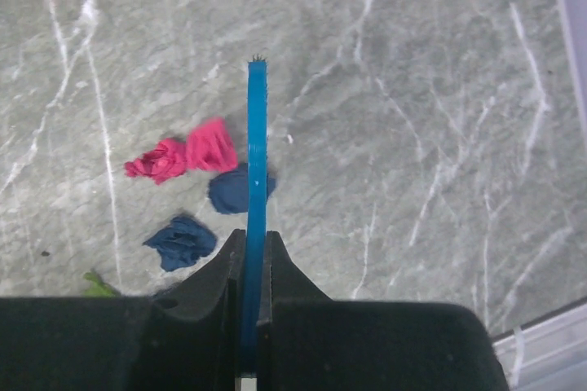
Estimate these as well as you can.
The Euclidean distance from the dark blue scrap at (x=183, y=242) to the green scrap at (x=99, y=289) measures 8.9 centimeters.
The distance between the lens and the dark blue scrap at (x=183, y=242) is 31.0 centimeters.
The distance between the lens and the green scrap at (x=99, y=289) is 31.6 centimeters.
